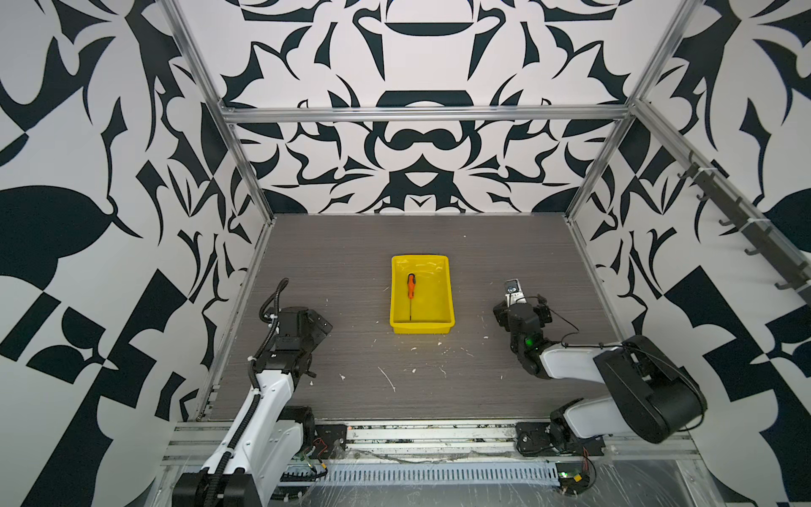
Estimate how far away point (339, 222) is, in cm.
124.0
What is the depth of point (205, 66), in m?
0.86
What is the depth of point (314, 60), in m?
0.85
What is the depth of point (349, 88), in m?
0.91
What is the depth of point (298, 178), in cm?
115.1
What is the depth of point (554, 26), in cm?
79.8
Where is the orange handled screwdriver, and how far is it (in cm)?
(411, 280), 101.8 cm
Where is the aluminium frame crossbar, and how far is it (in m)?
(225, 113), 0.931 m
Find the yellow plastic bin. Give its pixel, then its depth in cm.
(421, 299), 99.6 cm
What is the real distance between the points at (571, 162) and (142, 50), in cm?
121.8
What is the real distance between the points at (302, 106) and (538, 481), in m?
1.14
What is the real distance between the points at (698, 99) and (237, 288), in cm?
137.7
